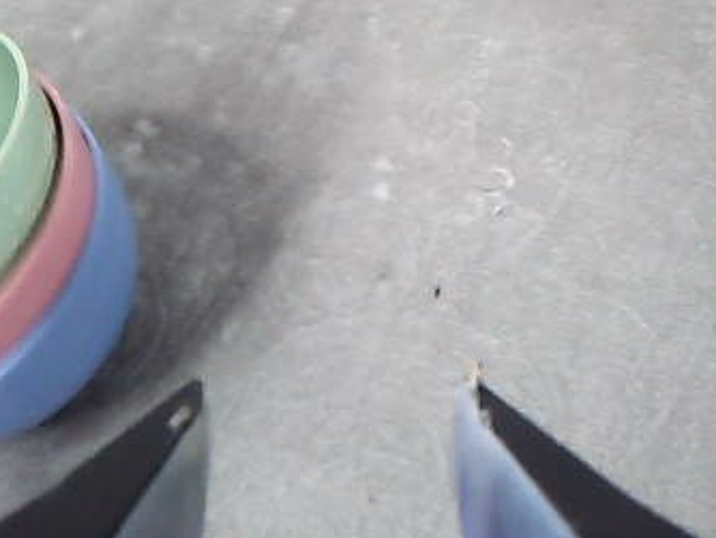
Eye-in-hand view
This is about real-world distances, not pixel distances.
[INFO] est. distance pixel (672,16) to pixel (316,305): 20 centimetres
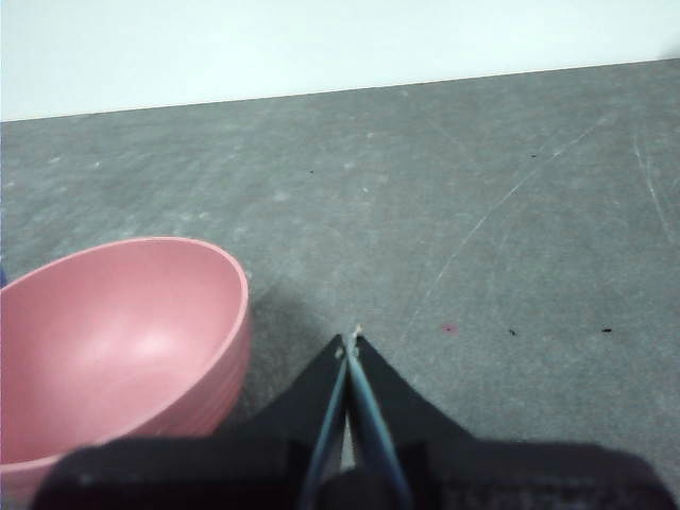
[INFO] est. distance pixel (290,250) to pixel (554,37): 54 centimetres
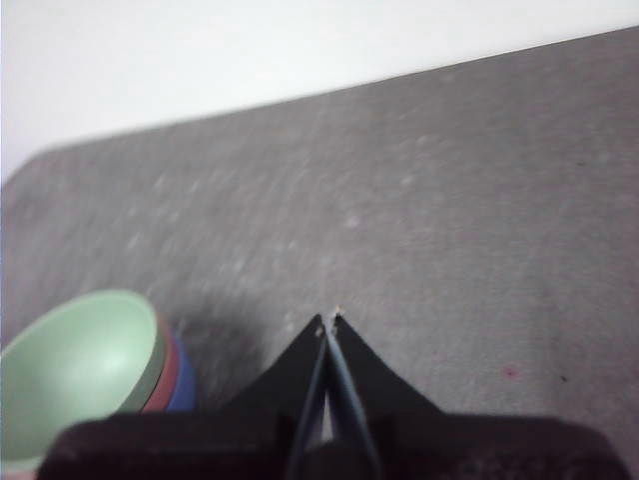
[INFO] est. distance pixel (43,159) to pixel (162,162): 36 centimetres
